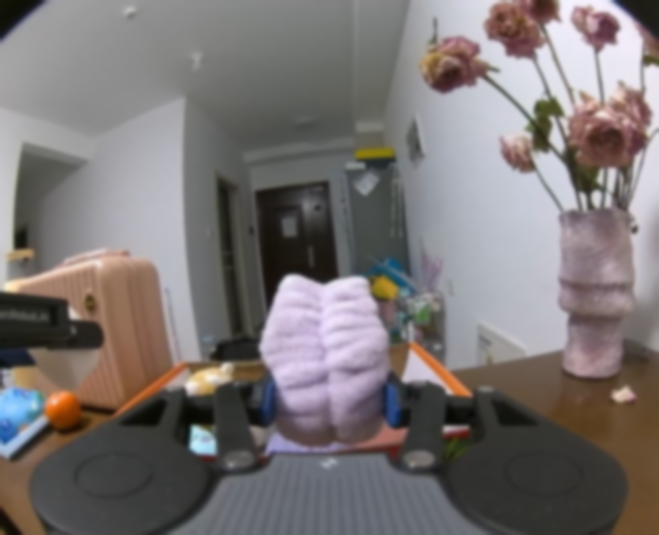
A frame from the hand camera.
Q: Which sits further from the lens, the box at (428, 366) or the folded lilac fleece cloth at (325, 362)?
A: the box
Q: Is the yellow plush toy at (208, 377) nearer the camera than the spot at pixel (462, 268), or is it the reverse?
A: the yellow plush toy at (208, 377)
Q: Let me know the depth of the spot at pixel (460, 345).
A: 1.584 metres
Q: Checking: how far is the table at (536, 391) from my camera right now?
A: 0.329 metres
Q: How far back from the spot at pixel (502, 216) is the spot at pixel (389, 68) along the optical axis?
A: 1.105 metres
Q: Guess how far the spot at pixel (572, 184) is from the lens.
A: 0.301 metres
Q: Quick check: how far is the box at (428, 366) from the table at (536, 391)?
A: 0.170 metres
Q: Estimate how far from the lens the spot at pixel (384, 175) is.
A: 2.763 metres
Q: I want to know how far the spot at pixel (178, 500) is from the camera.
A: 0.040 metres
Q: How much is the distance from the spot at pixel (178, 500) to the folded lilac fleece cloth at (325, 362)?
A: 0.081 metres
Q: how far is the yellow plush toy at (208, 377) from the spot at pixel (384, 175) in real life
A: 2.847 metres
